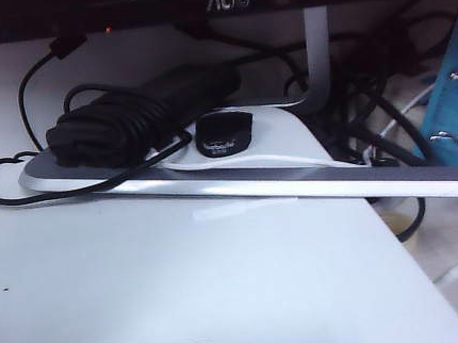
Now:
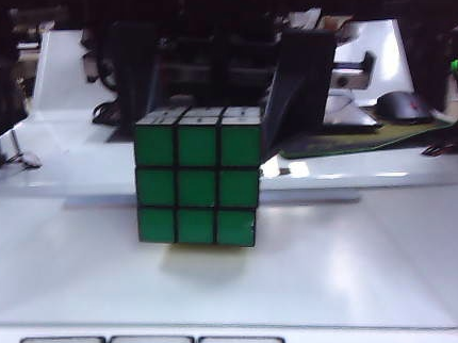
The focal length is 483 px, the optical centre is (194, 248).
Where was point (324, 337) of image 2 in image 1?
out of view
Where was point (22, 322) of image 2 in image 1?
out of view
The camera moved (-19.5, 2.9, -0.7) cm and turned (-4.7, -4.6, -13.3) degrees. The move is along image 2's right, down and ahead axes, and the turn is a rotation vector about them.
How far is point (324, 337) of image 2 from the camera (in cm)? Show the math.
Same point in image 1: out of view, so can't triangulate
Depth by eye ≈ 18.5 cm
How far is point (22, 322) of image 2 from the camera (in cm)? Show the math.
Same point in image 1: out of view, so can't triangulate
Depth by eye ≈ 20.5 cm
